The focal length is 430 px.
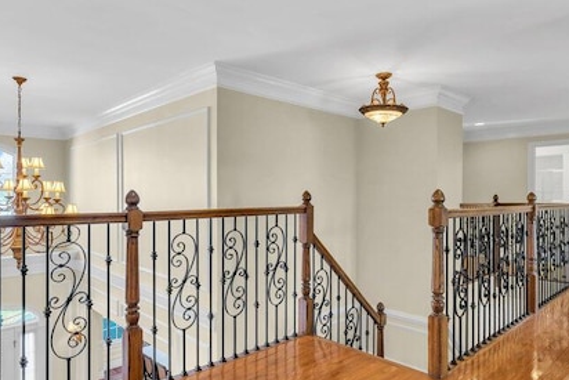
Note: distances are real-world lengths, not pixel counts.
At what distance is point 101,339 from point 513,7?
328 inches

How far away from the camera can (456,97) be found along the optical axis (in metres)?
5.33

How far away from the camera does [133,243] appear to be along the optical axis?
2474mm

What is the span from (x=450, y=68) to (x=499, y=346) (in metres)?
2.60

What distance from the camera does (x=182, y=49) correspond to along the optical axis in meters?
3.69

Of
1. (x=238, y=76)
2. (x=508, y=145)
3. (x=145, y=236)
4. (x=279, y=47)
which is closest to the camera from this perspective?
(x=279, y=47)

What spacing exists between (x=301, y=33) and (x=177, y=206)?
244 centimetres

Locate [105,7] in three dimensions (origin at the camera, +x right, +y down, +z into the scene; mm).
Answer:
(-1218, -1240, 2888)

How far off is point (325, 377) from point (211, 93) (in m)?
2.87

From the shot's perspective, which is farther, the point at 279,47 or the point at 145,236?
the point at 145,236

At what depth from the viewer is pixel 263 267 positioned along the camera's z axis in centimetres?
472

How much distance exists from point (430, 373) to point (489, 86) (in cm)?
355

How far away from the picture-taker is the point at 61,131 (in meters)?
7.85

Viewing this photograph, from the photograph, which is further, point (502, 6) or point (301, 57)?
point (301, 57)

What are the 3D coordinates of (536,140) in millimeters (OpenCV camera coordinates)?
(4439, -876, 7583)

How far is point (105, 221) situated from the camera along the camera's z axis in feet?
7.80

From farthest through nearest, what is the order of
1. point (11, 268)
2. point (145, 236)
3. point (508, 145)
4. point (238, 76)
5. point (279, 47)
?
point (508, 145) → point (11, 268) → point (145, 236) → point (238, 76) → point (279, 47)

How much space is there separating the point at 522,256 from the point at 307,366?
8.91 ft

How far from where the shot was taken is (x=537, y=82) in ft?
15.7

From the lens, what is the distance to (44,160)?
775 centimetres

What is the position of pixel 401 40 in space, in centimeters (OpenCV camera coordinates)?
(95, -122, 351)

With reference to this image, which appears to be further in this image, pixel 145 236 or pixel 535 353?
pixel 145 236

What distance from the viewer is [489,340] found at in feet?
11.3
